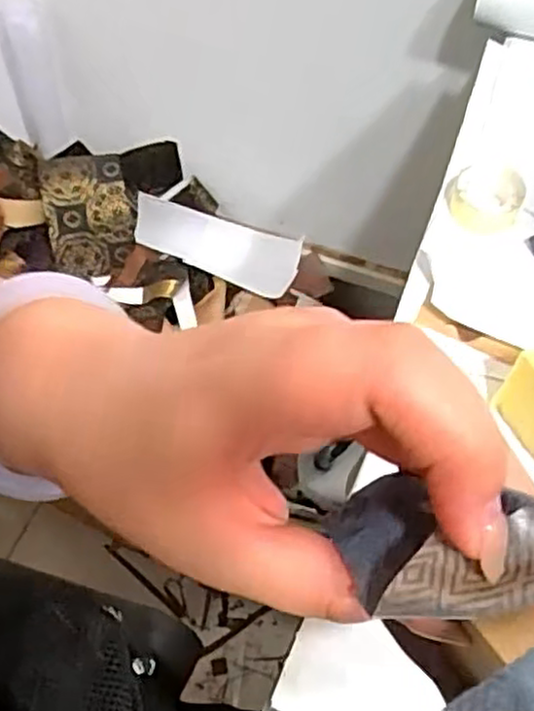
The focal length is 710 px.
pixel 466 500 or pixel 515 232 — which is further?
pixel 515 232

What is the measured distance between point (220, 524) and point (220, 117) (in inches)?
25.19

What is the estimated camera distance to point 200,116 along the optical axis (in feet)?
2.489

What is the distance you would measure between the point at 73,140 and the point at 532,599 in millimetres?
838

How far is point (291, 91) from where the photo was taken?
68.0 centimetres

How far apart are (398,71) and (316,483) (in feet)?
1.398

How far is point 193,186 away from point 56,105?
168 millimetres

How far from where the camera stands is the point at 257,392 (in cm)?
15.3

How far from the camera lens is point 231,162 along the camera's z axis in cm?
81.4

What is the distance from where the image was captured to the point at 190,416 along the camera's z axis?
16.7cm

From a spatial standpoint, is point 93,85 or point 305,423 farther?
point 93,85

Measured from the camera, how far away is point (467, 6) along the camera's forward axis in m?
0.538

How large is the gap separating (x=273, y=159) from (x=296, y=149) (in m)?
0.033

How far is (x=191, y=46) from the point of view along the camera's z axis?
66.4cm

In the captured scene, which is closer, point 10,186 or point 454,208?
point 454,208

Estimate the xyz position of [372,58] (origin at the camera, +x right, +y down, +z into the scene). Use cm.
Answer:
(8.7, -24.0, 62.1)

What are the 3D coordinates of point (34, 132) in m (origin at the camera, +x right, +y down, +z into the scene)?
(-0.271, -0.255, 0.883)

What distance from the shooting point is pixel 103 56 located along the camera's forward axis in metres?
0.729

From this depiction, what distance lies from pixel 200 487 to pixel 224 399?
2.6 cm

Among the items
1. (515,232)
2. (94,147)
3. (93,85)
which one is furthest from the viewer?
(94,147)

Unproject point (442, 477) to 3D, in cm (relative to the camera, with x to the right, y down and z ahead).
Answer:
(3.4, 2.4, 13.4)

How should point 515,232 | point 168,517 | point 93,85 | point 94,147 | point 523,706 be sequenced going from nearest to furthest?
1. point 523,706
2. point 168,517
3. point 515,232
4. point 93,85
5. point 94,147

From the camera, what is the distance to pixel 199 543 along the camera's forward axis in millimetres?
178
